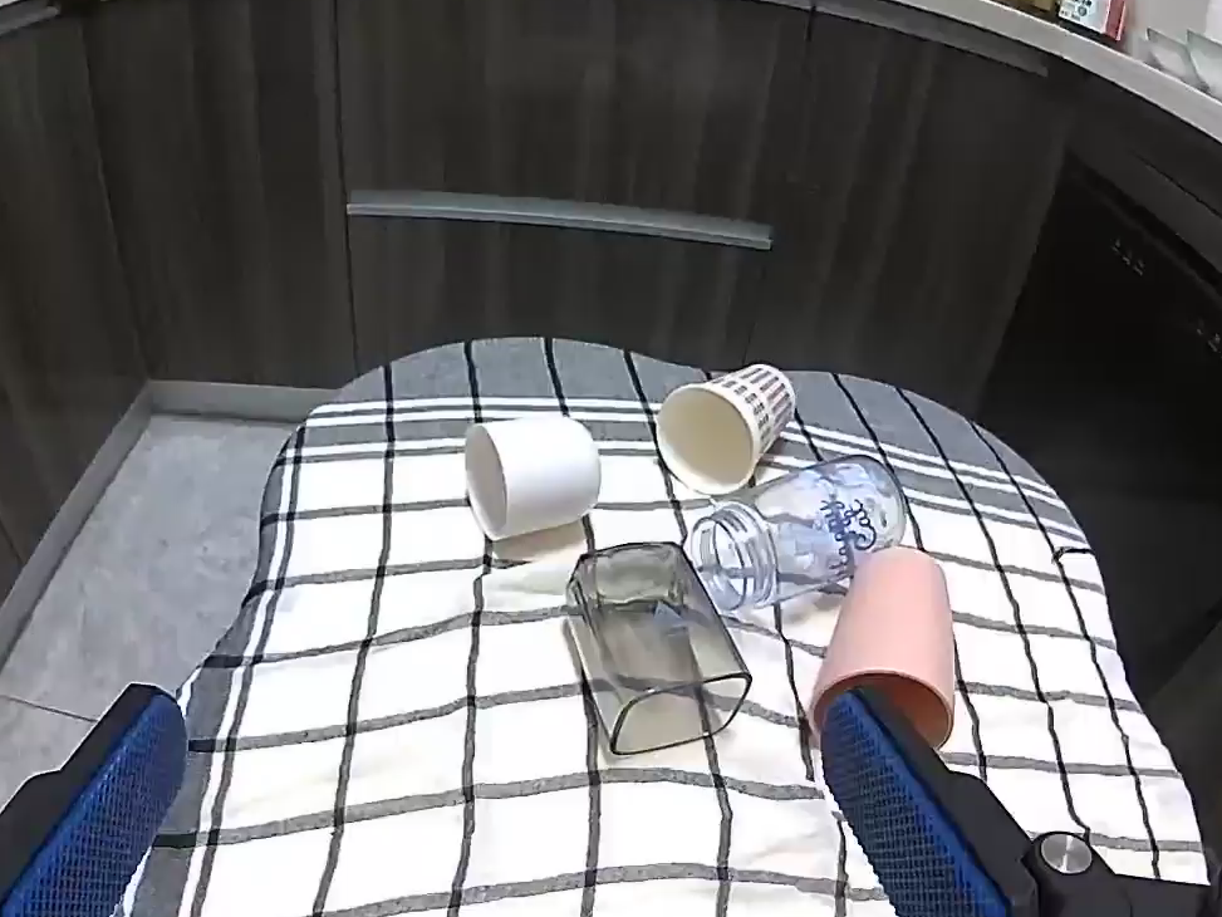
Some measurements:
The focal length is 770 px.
What's the camera's distance to the pink cup at pixel (892, 631) in inches?
Answer:
13.2
Width of the white cup at pixel (529, 472) please. I need it in inches.
Answer:
3.3
Range to the white cup at pixel (529, 472) in inches?
Answer:
16.9
